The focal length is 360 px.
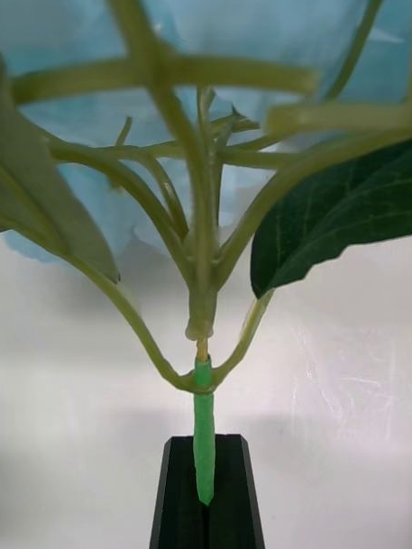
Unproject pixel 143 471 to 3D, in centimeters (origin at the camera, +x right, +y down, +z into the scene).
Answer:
(-2.6, 8.2, 14.6)

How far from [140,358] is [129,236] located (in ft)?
0.155

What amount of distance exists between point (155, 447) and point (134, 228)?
89mm

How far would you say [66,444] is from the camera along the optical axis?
146 mm

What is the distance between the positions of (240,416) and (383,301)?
6.8cm

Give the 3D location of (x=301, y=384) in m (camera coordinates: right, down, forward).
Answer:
(0.036, 0.041, 0.133)

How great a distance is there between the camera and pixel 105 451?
0.145 meters

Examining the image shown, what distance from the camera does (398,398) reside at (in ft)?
0.432

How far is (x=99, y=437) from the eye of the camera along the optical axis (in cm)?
14.4

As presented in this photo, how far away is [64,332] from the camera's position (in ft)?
0.445

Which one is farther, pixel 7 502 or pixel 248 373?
pixel 7 502

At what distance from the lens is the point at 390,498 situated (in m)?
0.140

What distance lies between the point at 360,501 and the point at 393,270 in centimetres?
9.4

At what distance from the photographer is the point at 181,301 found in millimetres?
130

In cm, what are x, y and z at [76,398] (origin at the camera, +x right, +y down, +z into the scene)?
(-5.2, 5.0, 14.1)

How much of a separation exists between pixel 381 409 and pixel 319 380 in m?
0.026

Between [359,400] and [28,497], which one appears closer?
[359,400]

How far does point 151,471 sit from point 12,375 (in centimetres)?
6.9

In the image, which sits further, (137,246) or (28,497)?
(28,497)

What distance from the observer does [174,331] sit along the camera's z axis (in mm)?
132

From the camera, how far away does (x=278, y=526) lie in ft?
0.481
